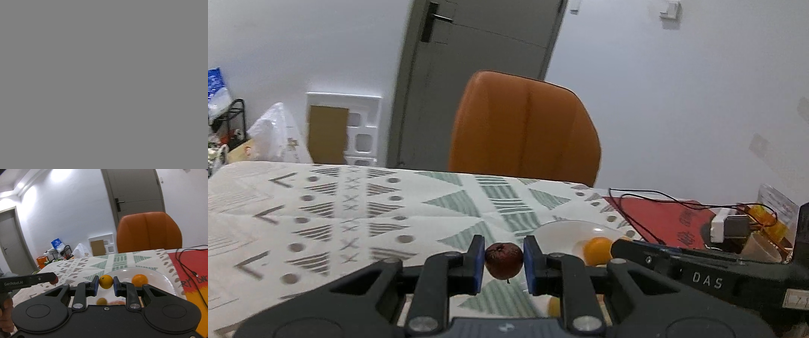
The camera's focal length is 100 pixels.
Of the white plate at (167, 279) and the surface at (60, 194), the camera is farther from the surface at (60, 194).
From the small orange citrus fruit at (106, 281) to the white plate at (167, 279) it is 165 mm.
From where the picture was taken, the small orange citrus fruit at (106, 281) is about 122 mm away.
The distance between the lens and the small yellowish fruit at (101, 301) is 206 mm.
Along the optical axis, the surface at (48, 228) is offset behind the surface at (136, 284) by 1610 mm.
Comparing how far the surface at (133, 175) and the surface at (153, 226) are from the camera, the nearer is the surface at (153, 226).
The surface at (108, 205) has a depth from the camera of 1439 mm.
